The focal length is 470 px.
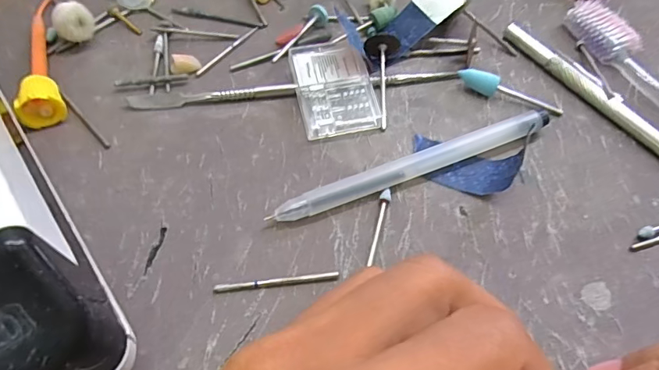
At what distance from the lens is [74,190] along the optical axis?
183 millimetres

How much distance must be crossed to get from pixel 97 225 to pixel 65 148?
1.64 inches

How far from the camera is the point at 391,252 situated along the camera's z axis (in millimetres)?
176

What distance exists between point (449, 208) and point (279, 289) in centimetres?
7.5

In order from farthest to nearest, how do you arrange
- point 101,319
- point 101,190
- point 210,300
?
point 101,190
point 210,300
point 101,319

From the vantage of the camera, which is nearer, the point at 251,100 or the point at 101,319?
the point at 101,319

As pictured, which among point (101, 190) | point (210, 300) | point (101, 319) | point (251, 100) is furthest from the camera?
point (251, 100)

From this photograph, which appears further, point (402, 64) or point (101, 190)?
point (402, 64)

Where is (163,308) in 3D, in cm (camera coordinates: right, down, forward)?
(-5.7, 4.2, 16.0)

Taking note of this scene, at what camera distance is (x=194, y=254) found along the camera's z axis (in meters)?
0.171

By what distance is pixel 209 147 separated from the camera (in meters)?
0.198

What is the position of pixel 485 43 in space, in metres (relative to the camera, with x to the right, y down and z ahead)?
(0.080, -0.073, 0.240)

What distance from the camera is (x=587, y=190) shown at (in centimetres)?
19.5

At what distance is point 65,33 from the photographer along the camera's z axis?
21.6cm

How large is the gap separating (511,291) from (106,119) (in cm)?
17.9

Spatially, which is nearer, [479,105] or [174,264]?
[174,264]

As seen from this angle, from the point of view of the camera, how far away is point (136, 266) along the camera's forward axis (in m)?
0.167

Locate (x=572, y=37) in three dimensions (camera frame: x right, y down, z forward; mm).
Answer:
(127, -77, 245)

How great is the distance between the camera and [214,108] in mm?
210

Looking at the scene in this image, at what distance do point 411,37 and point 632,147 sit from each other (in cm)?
11.1

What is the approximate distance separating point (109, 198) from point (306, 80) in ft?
0.313

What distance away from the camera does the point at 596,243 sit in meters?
0.182

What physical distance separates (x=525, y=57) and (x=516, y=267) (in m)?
0.116
